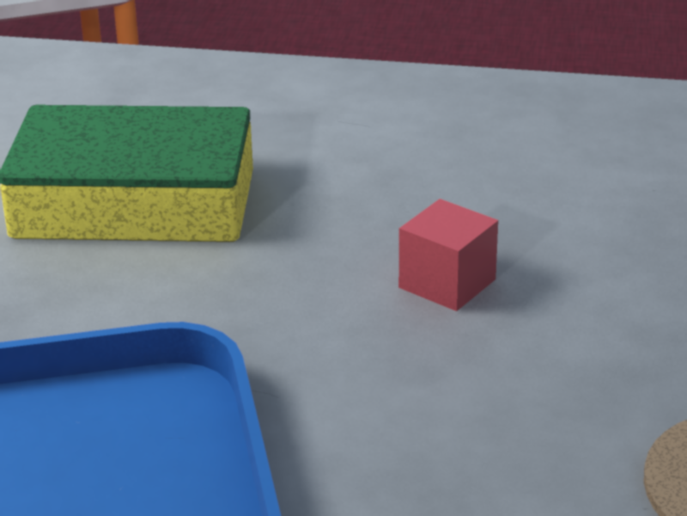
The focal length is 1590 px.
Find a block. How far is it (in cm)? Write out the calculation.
Location: (447, 254)
Opposite edges: (398, 236), (496, 272)
Span in pixels = sqrt((496 - 398)**2 + (272 - 236)**2) = 104 px
Real span ~ 5.1 cm
Distance from the camera = focal length * real span / span in pixels = 1590 * 5.1 / 104 = 78.0 cm
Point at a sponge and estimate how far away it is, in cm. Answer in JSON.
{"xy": [128, 173], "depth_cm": 76.0}
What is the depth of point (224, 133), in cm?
79.2
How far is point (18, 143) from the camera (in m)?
0.787
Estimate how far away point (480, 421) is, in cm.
65.6
